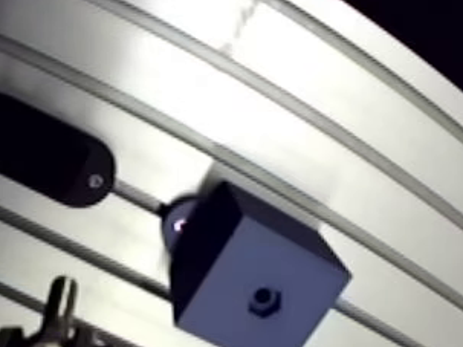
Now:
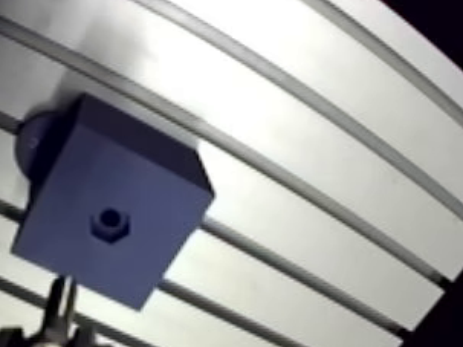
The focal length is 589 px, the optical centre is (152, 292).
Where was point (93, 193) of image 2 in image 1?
[252, 274]
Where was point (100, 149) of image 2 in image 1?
[261, 237]
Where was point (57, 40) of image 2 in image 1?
[205, 133]
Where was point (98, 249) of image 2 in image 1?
[252, 323]
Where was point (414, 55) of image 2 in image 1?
out of view
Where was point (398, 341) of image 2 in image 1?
out of view
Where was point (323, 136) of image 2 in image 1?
[421, 217]
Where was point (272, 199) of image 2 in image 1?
[378, 272]
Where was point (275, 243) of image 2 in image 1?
[378, 311]
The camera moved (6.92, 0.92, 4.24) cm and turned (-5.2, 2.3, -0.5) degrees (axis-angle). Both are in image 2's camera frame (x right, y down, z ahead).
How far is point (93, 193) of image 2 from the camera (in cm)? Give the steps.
Same point in image 1: (252, 274)
Lens distortion: small
Without the rotation = (252, 274) rotated by (5.2, -2.3, 0.5) degrees = (229, 221)
Disparity in x = 229 - 93 = 136 px
Pixels from centre = 229 - 152 = 77 px
Depth = (focal length * move right - pixels from centre * move ahead) / disparity = (589 * 6.92 - 77 * 4.24) / 136 = (4075.88 - 326.48) / 136 = 3749.4 / 136 = 27.6 cm
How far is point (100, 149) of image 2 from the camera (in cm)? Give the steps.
Same point in image 1: (261, 237)
Lens distortion: small
Without the rotation = (261, 237) rotated by (5.2, -2.3, 0.5) degrees = (239, 184)
Disparity in x = 239 - 100 = 139 px
Pixels from centre = 239 - 152 = 87 px
Depth = (focal length * move right - pixels from centre * move ahead) / disparity = (589 * 6.92 - 87 * 4.24) / 139 = (4075.88 - 368.88) / 139 = 3707 / 139 = 26.7 cm
